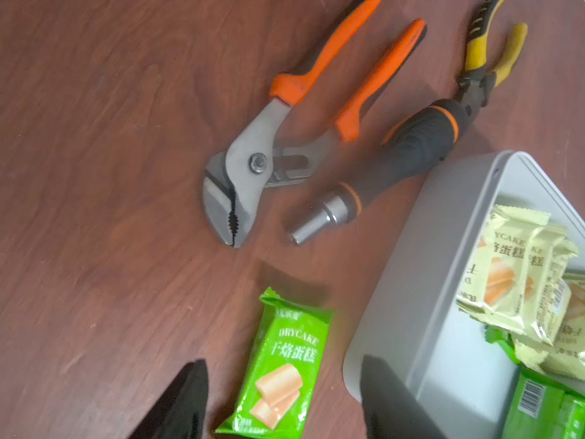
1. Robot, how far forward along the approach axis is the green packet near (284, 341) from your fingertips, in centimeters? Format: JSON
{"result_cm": 5.5}
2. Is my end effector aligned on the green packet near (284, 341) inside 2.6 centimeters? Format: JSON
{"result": false}
